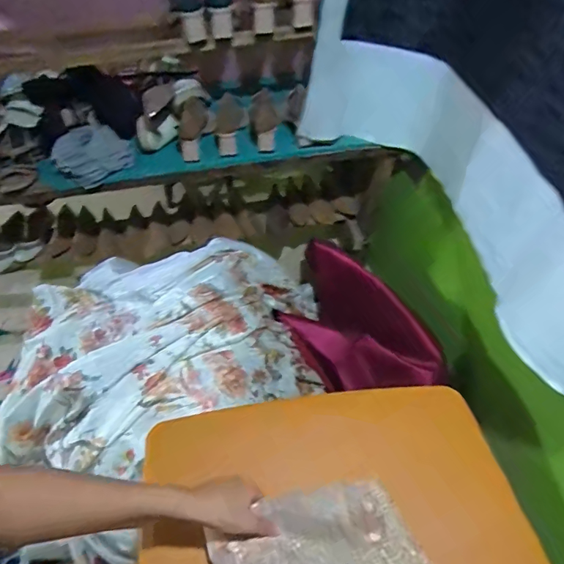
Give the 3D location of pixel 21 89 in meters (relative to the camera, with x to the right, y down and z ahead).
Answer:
(-0.781, -0.574, 1.293)

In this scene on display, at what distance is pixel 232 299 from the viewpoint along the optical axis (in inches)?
36.48

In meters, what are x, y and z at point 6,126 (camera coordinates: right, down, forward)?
(-0.759, -0.428, 1.180)

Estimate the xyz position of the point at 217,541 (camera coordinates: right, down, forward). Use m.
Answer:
(-0.073, 0.292, 0.465)

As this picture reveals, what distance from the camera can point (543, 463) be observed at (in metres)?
1.056

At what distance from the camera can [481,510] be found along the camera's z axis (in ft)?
2.251

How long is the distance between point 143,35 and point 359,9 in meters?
0.520

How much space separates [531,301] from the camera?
0.814 metres

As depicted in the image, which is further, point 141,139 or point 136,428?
point 141,139

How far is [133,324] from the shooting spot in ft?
2.676

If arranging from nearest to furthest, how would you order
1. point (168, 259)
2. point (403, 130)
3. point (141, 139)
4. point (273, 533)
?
point (273, 533) → point (168, 259) → point (141, 139) → point (403, 130)

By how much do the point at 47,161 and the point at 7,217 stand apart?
40.5cm

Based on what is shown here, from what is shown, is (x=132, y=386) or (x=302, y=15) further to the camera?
(x=302, y=15)

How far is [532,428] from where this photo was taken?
1097mm

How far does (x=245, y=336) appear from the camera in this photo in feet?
2.939

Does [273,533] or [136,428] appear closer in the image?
[273,533]

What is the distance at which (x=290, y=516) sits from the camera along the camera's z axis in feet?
1.569

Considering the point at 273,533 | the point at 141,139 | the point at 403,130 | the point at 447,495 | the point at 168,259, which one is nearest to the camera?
the point at 273,533

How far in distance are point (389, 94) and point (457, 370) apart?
795mm

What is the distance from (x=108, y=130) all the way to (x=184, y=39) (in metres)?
0.361

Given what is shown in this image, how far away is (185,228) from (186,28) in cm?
69.2

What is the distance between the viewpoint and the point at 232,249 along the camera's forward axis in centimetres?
105.5

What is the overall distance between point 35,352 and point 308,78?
930 millimetres
